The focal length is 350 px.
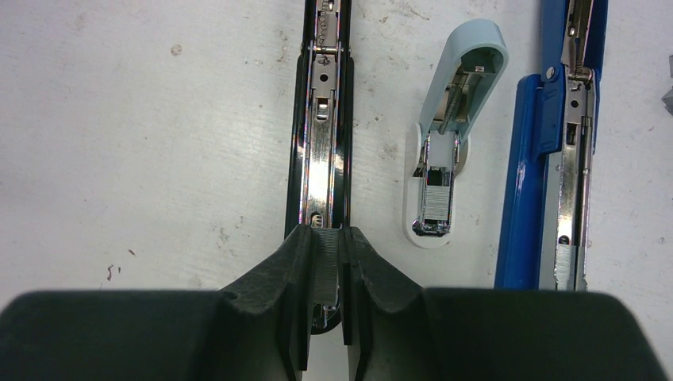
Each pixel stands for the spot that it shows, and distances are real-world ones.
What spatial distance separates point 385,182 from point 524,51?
11.3 cm

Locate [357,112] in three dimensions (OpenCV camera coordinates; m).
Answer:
(0.013, -0.044, 0.196)

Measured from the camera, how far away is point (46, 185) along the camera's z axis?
192 millimetres

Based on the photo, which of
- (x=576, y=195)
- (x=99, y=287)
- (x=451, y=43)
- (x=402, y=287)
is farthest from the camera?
(x=99, y=287)

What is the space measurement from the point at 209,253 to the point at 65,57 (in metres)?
0.14

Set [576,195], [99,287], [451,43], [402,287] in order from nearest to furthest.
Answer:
[402,287] < [451,43] < [576,195] < [99,287]

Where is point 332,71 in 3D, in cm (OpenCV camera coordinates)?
(-0.1, -5.9, 17.0)

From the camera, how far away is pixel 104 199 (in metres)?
0.19

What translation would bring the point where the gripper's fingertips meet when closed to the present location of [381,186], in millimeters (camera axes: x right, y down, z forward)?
(30, -20, 45)

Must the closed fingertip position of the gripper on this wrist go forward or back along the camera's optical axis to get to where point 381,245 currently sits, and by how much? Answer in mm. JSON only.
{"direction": "forward", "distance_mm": 43}

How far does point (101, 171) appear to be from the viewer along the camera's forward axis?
19.3cm

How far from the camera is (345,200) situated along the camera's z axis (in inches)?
6.83

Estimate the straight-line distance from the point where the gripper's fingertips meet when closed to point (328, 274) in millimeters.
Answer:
20

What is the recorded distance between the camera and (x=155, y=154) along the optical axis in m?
0.19

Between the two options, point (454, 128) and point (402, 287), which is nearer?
point (402, 287)

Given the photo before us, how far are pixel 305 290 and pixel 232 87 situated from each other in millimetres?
132

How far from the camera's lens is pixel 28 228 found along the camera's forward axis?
19.0 cm

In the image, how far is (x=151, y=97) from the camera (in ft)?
0.64

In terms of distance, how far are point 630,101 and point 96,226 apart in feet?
1.03

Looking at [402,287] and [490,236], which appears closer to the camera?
[402,287]

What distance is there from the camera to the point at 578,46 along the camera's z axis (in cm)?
17.6

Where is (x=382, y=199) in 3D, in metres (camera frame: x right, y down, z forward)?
(0.027, 0.005, 0.194)

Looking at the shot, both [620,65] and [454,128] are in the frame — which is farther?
[620,65]

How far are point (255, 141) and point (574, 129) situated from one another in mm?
167

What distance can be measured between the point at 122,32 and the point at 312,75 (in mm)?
120

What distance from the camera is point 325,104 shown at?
168 mm

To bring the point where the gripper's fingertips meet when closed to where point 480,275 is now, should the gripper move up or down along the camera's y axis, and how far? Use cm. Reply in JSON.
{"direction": "down", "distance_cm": 3.0}
